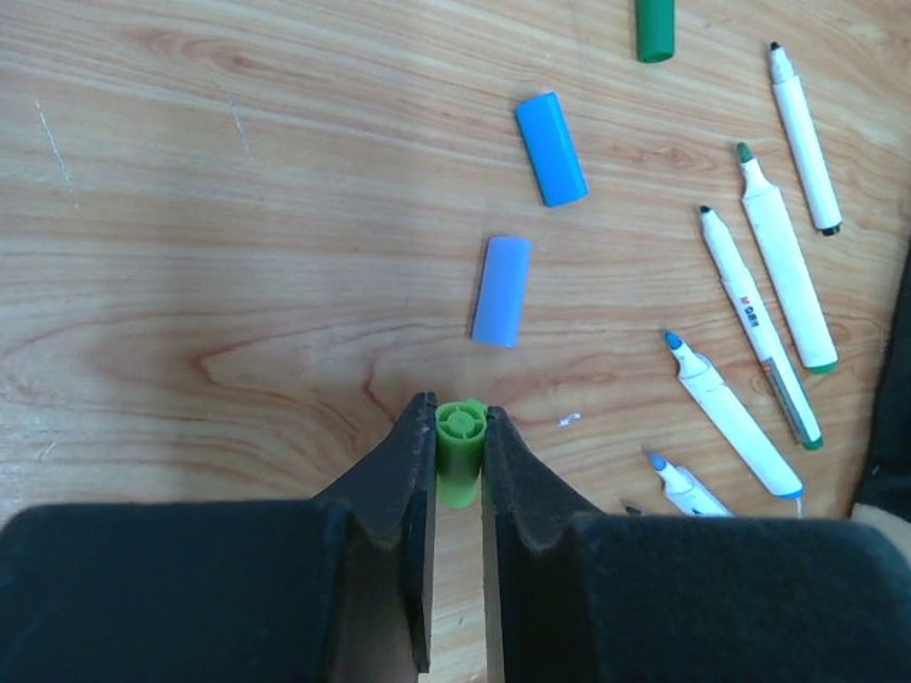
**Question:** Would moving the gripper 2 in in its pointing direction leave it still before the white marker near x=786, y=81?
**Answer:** Yep.

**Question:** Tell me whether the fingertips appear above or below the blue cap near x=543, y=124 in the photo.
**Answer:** Below.

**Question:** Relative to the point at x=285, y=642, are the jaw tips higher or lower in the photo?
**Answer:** Higher.

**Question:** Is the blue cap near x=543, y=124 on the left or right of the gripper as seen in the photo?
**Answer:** Right.

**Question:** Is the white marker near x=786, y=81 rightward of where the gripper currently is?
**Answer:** Yep.

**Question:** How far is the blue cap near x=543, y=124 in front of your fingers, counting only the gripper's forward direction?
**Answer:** Approx. 6.6 cm.

